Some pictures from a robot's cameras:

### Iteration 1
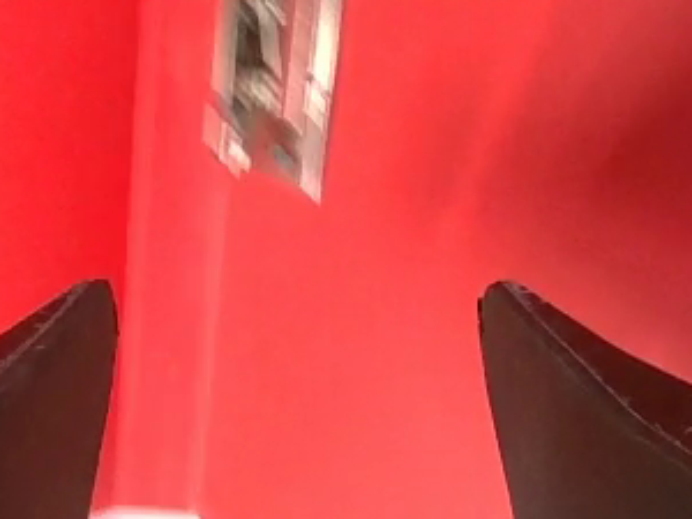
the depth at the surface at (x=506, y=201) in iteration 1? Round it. 0.17 metres

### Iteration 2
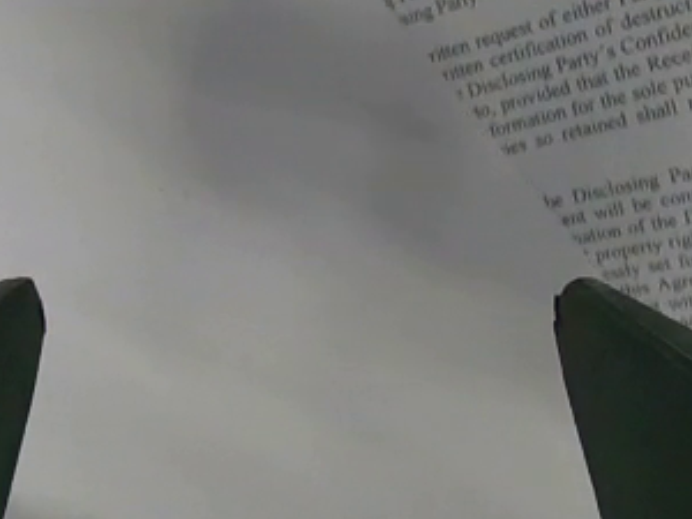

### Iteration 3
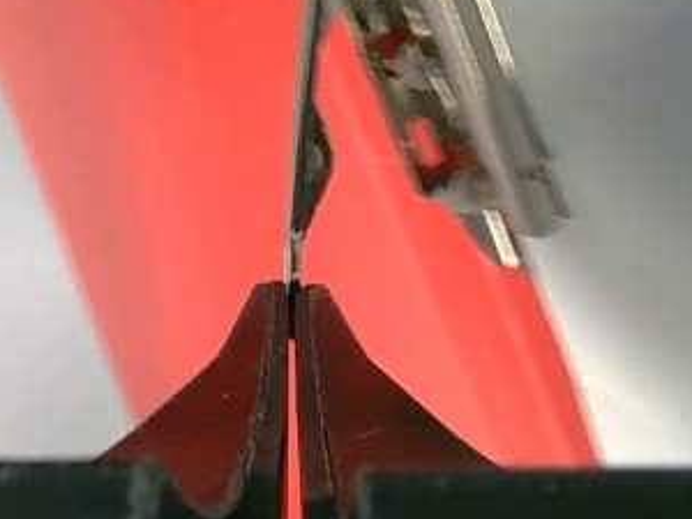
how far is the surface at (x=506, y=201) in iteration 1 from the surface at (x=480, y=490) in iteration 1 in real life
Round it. 0.06 metres
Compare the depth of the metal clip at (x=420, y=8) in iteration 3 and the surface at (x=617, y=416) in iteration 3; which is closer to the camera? The metal clip at (x=420, y=8) in iteration 3
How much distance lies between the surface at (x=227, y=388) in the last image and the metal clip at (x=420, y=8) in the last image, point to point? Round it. 0.06 metres
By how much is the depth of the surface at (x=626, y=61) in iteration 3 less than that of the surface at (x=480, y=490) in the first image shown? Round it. 0.08 metres
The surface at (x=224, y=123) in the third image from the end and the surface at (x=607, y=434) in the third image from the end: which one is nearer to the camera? The surface at (x=607, y=434) in the third image from the end
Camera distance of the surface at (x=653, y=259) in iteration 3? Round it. 0.12 metres
